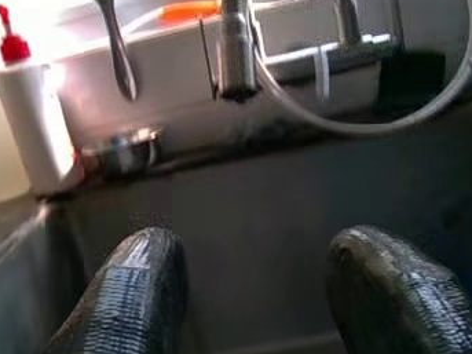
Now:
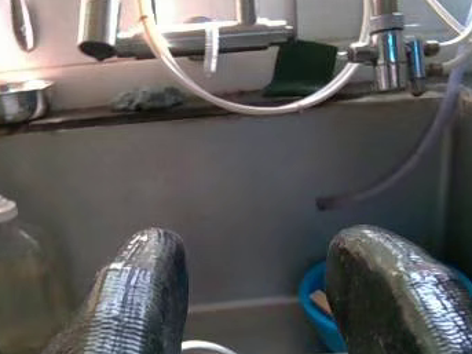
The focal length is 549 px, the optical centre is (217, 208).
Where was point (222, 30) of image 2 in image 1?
[329, 54]
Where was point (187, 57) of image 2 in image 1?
[292, 84]
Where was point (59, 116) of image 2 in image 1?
[171, 161]
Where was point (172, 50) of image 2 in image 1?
[278, 80]
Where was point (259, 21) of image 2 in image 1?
[364, 38]
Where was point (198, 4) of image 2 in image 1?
[294, 30]
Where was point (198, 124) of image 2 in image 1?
[311, 152]
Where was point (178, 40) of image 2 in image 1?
[283, 69]
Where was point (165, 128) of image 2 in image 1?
[279, 160]
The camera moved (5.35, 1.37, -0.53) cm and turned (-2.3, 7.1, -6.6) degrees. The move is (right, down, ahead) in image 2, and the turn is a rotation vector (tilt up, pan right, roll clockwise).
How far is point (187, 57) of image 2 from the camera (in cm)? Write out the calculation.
Same point in image 1: (292, 84)
Lens distortion: small
Corrected for the turn = (292, 84) rotated by (2.3, -7.1, 6.6) degrees = (239, 68)
Disparity in x = 239 - 187 = 52 px
Pixels from centre = 239 - 217 = 22 px
Depth = (focal length * move right - pixels from centre * move ahead) / disparity = (549 * 5.35 - 22 * (-0.53)) / 52 = (2937.15 - (-11.66)) / 52 = 2948.81 / 52 = 56.7 cm
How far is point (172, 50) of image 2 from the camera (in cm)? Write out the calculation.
Same point in image 1: (278, 80)
Lens distortion: small
Corrected for the turn = (278, 80) rotated by (2.3, -7.1, 6.6) degrees = (226, 62)
Disparity in x = 226 - 172 = 54 px
Pixels from centre = 226 - 217 = 9 px
Depth = (focal length * move right - pixels from centre * move ahead) / disparity = (549 * 5.35 - 9 * (-0.53)) / 54 = (2937.15 - (-4.77)) / 54 = 2941.92 / 54 = 54.5 cm
